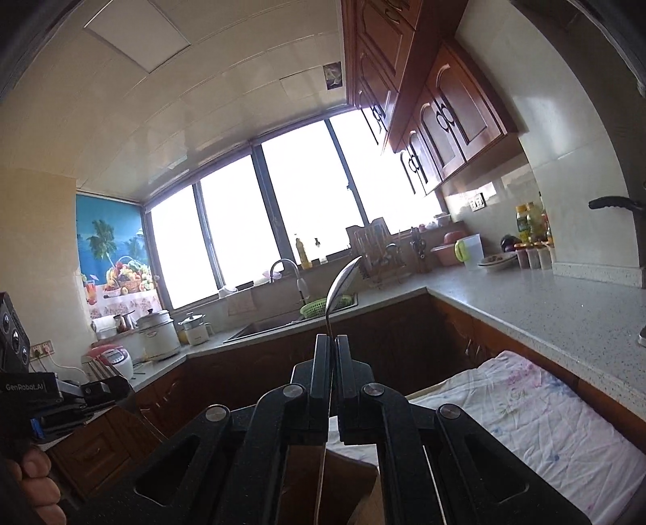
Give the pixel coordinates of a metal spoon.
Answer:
(341, 282)

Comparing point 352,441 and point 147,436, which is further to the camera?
point 147,436

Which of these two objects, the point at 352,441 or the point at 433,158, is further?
the point at 433,158

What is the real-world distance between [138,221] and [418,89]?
7.903 ft

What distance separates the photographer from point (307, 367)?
9.5 centimetres

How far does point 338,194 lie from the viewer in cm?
177.7

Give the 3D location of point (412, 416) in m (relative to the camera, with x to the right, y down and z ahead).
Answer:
(0.025, 0.041, 0.062)

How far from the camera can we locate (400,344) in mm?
1090

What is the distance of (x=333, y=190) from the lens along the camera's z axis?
177.8 cm

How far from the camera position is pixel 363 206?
5.762 feet

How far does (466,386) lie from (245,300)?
1.59m

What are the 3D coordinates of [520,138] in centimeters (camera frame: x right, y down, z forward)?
(56.4, -40.5, 47.5)

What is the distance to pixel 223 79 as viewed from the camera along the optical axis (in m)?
0.97

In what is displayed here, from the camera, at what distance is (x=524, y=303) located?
18.07 inches

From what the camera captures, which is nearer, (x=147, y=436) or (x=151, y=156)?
(x=147, y=436)

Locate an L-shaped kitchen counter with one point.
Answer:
(544, 299)

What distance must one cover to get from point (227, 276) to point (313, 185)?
0.98m

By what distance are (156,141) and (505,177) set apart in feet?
6.86

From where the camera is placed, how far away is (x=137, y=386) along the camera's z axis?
0.81 metres
